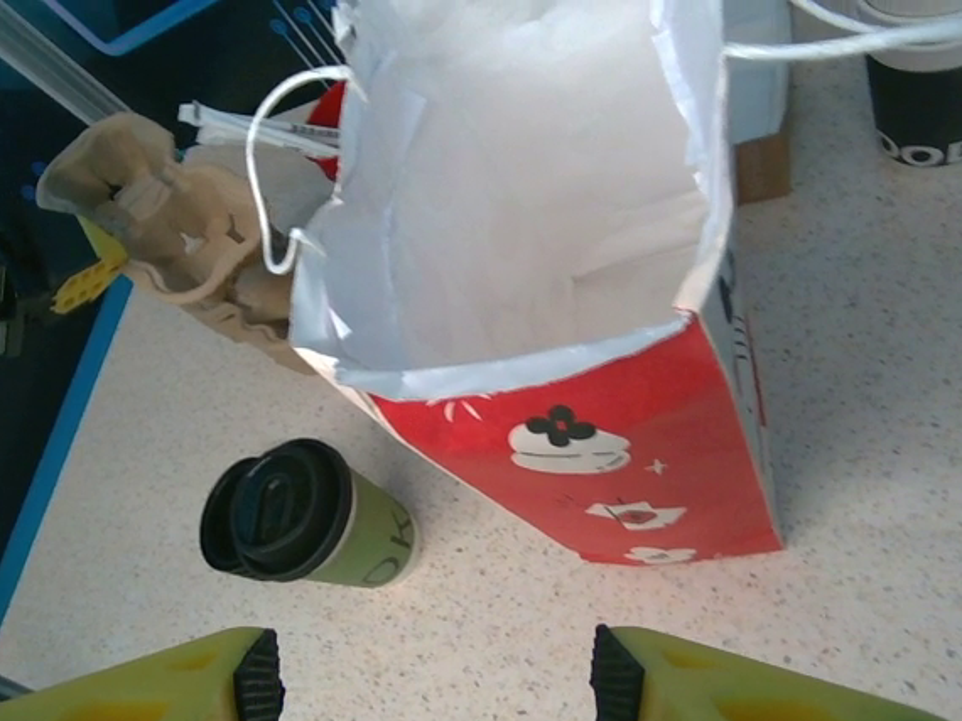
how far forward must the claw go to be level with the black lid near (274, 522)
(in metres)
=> 0.254 metres
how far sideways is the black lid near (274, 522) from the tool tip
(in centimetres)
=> left: 9.2 centimetres
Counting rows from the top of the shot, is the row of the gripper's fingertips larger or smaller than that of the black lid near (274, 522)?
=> larger
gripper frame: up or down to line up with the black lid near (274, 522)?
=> down
